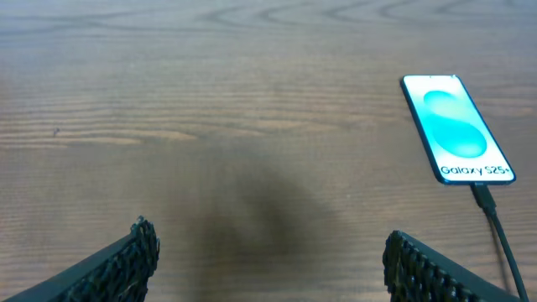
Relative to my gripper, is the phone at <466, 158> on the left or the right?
right
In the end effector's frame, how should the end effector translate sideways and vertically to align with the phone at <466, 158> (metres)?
0.204 right, 0.058 down
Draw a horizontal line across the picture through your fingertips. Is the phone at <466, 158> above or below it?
above
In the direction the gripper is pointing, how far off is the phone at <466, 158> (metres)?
0.179
